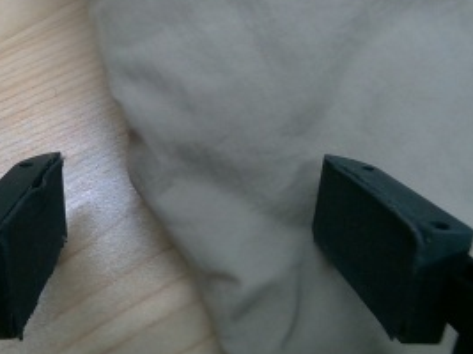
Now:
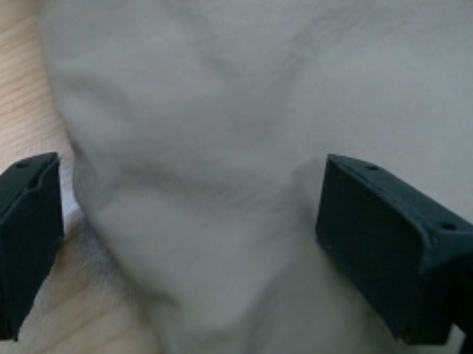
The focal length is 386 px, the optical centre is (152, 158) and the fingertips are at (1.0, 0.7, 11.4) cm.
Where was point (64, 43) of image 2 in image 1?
[121, 30]
